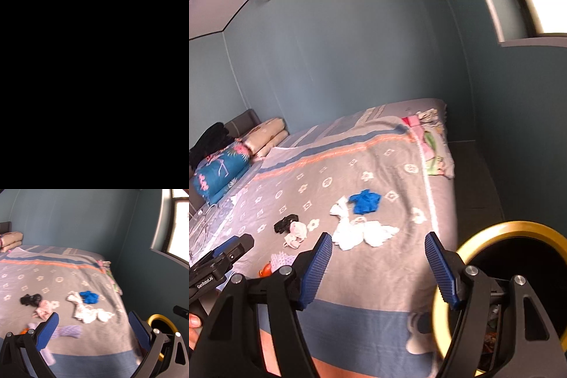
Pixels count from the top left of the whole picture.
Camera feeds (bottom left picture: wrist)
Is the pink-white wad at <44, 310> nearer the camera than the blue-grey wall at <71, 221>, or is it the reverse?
The pink-white wad, by the look of it.

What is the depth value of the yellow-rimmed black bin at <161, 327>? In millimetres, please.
The depth is 358 mm.

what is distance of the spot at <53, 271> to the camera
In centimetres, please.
Approximately 58.6 cm.

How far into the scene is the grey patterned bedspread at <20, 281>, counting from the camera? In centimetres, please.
The camera is 41.4 cm from the grey patterned bedspread at <20, 281>.

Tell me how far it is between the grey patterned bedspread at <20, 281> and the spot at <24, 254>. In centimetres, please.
Estimated: 51.2 cm.

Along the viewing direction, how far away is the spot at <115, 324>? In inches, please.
The spot at <115, 324> sits about 13.9 in away.

